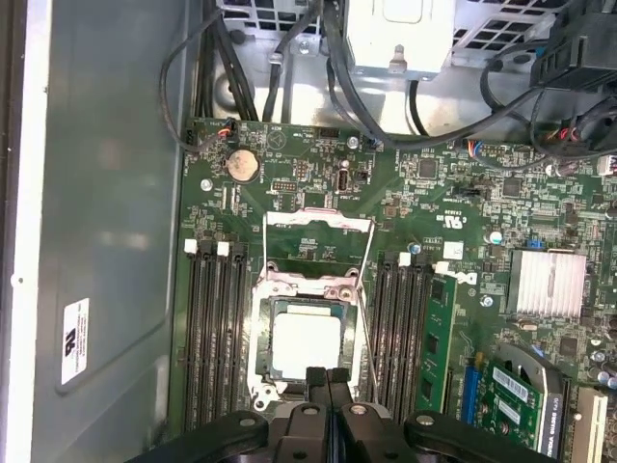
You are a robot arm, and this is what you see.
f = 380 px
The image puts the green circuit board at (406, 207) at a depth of 256 millimetres.
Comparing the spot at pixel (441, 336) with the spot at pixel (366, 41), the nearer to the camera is the spot at pixel (366, 41).
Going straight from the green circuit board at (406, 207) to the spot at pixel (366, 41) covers 116 millimetres.
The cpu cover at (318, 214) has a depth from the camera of 254 millimetres.
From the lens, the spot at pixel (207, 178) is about 254 millimetres away.
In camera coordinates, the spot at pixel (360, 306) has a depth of 258 millimetres.
